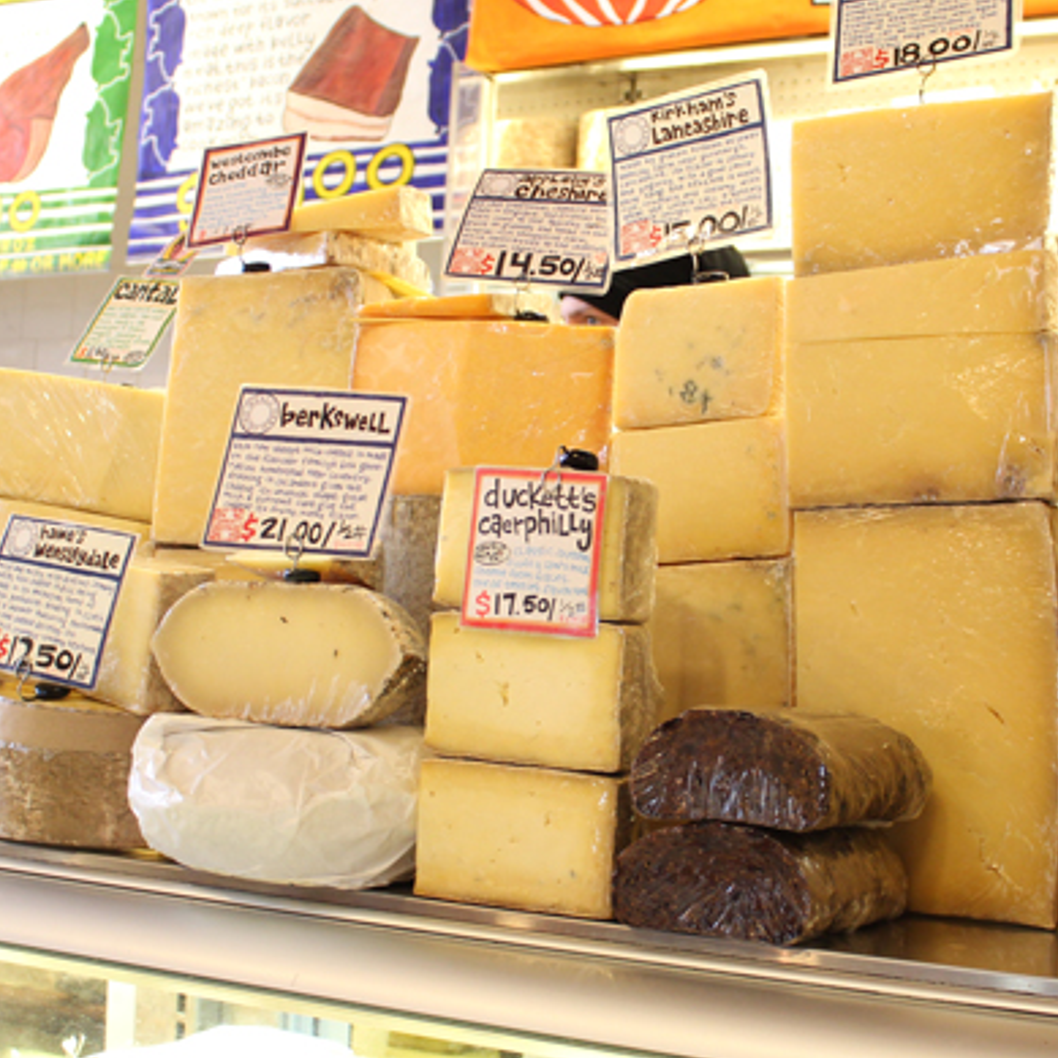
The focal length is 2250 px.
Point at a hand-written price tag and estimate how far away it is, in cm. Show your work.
Pixel: (305, 471)
Edges: (205, 545), (406, 401)
Apparent span = sqrt((406 - 205)^2 + (545 - 401)^2) = 247 px
Real span ≈ 18.0 cm
Distance = focal length * real span / apparent span = 2250 * 18.0 / 247 = 164.0 cm
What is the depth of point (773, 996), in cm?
133.9
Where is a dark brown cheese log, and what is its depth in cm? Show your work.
Pixel: (779, 771)
Edges: (632, 768), (926, 773)
Apparent span = sqrt((926 - 632)^2 + (773 - 768)^2) = 294 px
Real span ≈ 18.6 cm
Distance = focal length * real span / apparent span = 2250 * 18.6 / 294 = 142.3 cm
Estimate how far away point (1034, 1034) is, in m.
1.277
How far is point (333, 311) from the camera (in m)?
1.835
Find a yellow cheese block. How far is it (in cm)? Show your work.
Pixel: (947, 684)
Edges: (893, 509), (1024, 923)
Apparent span = sqrt((1024 - 893)^2 + (923 - 509)^2) = 434 px
Real span ≈ 29.9 cm
Distance = focal length * real span / apparent span = 2250 * 29.9 / 434 = 155.0 cm
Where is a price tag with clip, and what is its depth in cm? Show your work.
Pixel: (50, 602)
Edges: (12, 673), (91, 526)
Apparent span = sqrt((91 - 12)^2 + (673 - 526)^2) = 167 px
Real span ≈ 12.6 cm
Distance = focal length * real span / apparent span = 2250 * 12.6 / 167 = 169.8 cm
